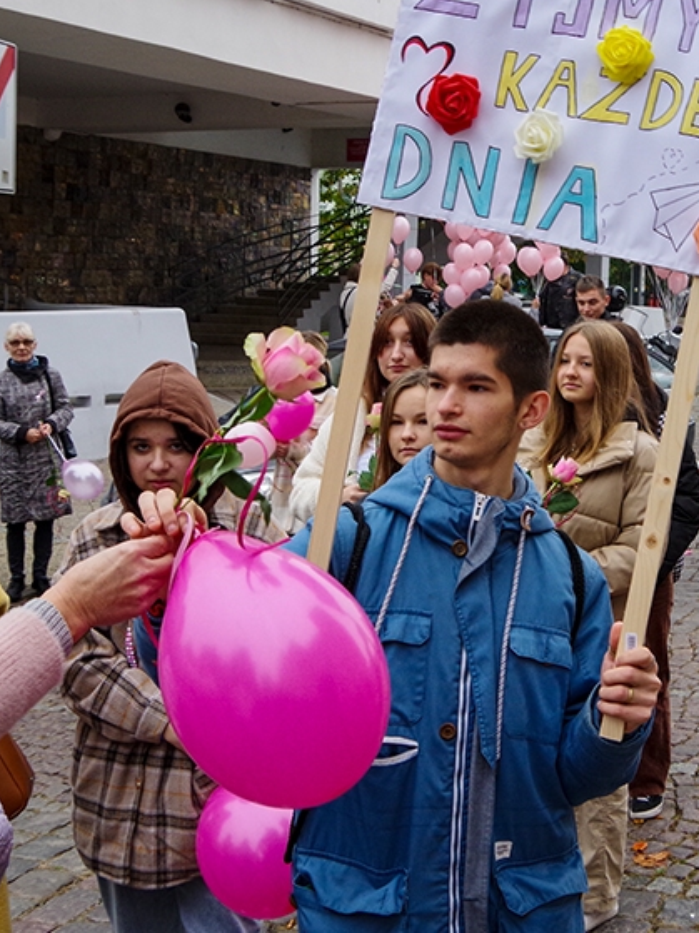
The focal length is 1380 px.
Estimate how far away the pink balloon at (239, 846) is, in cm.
283.0
